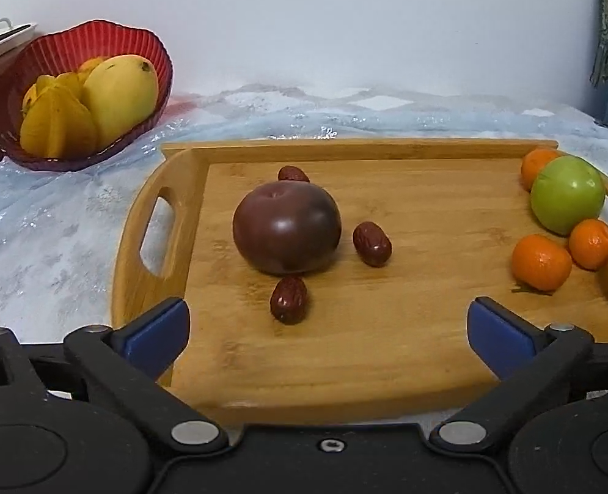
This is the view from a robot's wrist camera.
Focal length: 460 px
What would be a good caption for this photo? A robot gripper poised over a wooden tray of assorted fruit.
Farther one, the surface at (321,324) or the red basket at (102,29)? The red basket at (102,29).
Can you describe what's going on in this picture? A black gripper with blue pads reaches toward a wooden tray holding a dark purple round fruit, some small dark red fruits, small orange fruits and a green apple. Behind the tray on the left, a red bowl holds yellow fruit. Everything rests on a pale, patterned surface in front of a plain light wall.
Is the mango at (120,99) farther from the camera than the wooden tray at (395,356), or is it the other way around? The mango.
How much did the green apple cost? I can't tell what the apple cost, as the photo shows no price.
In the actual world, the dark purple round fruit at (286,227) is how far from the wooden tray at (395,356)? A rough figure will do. 4 inches.
